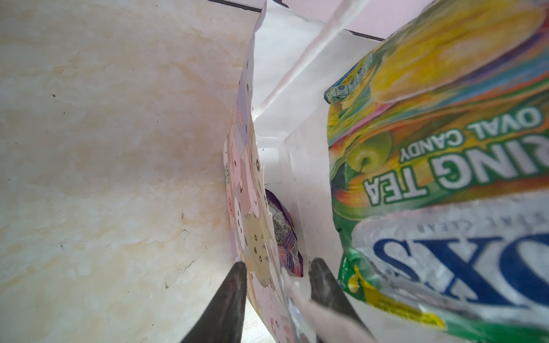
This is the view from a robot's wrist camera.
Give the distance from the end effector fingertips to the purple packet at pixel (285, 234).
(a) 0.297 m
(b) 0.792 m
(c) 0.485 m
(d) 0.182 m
d
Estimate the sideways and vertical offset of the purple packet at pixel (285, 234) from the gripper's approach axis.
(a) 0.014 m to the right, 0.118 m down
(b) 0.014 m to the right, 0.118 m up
a
